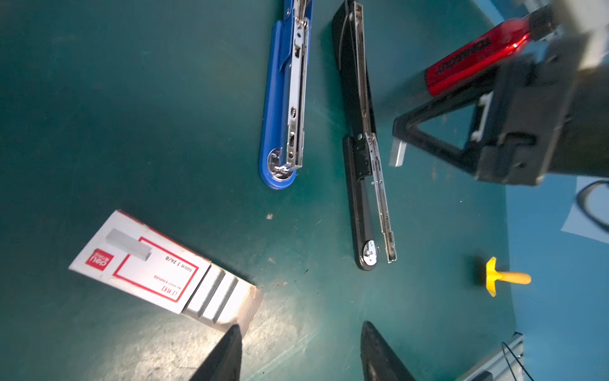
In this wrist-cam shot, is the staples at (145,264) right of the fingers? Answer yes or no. no
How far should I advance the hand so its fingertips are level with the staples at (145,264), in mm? 51 mm
